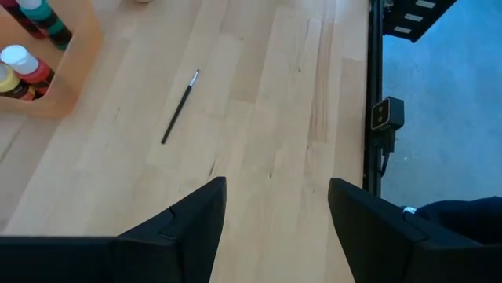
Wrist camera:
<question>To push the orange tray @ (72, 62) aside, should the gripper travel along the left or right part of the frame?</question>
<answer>Left</answer>
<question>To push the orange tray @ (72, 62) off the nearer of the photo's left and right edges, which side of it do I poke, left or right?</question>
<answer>Right</answer>
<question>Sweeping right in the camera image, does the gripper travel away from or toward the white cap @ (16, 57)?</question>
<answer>Away from</answer>
